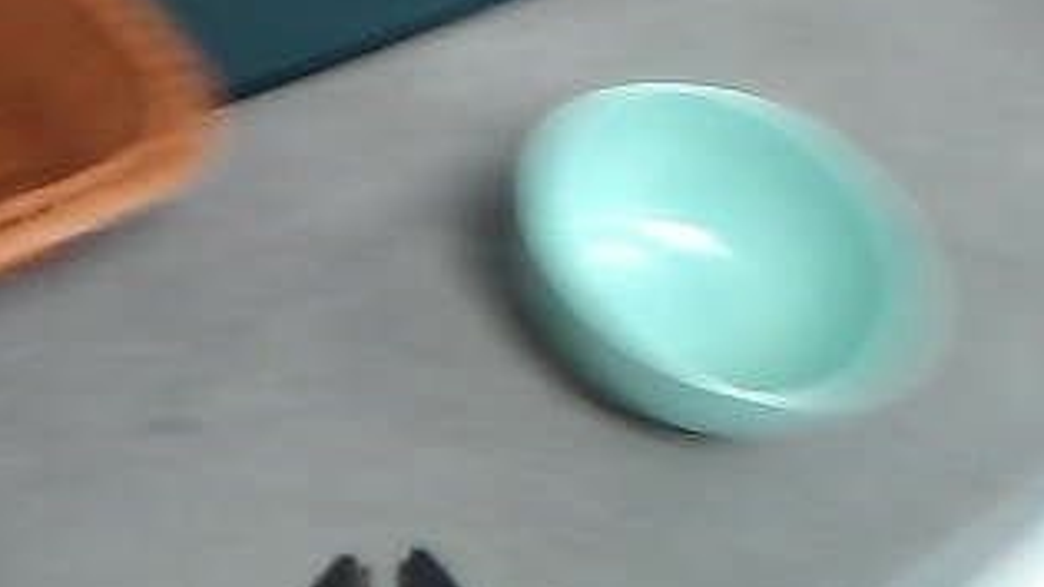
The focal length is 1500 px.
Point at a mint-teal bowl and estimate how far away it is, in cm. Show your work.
Pixel: (727, 270)
Edges: (730, 91), (730, 436)
Size in pixels = 436 − 91 = 345 px
Physical size ≈ 11.2 cm
Distance from the camera = focal length × physical size / size in pixels = 1500 × 11.2 / 345 = 48.7 cm
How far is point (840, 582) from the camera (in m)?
0.452
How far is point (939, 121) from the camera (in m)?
0.589
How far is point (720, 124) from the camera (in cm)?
48.5
